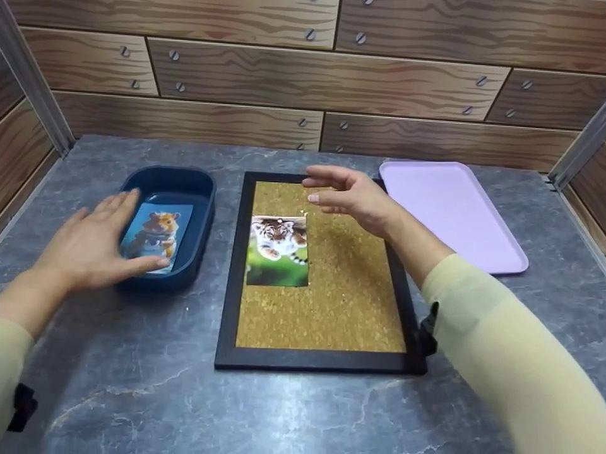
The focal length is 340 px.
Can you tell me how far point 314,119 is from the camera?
2.482ft

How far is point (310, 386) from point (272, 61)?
57.8 centimetres

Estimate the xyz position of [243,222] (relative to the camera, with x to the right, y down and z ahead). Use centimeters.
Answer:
(-11.0, -0.9, 63.8)

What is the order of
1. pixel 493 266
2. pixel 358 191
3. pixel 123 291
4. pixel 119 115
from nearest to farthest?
pixel 358 191
pixel 123 291
pixel 493 266
pixel 119 115

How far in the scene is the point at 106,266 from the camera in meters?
0.43

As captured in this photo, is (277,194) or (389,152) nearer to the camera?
(277,194)

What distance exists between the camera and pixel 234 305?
530mm

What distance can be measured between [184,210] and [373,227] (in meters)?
0.37

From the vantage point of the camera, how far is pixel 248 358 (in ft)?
1.60

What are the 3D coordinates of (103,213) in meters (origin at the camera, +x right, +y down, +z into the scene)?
(-0.276, -0.019, 0.472)

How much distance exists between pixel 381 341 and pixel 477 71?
0.55 meters

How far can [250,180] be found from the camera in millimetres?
708

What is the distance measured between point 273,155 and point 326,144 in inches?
4.99

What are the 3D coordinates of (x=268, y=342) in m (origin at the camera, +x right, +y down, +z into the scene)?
(-0.051, 0.168, 0.502)

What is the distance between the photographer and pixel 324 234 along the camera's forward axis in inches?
25.24

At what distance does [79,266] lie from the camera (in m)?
0.41

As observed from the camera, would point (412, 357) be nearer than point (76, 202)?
Yes

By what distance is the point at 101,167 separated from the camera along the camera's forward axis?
727 mm

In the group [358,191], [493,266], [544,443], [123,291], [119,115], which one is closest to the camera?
[544,443]

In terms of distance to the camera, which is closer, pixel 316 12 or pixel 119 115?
pixel 316 12

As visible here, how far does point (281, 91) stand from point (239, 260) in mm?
364

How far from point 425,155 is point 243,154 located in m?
0.43

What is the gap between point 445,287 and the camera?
396 mm
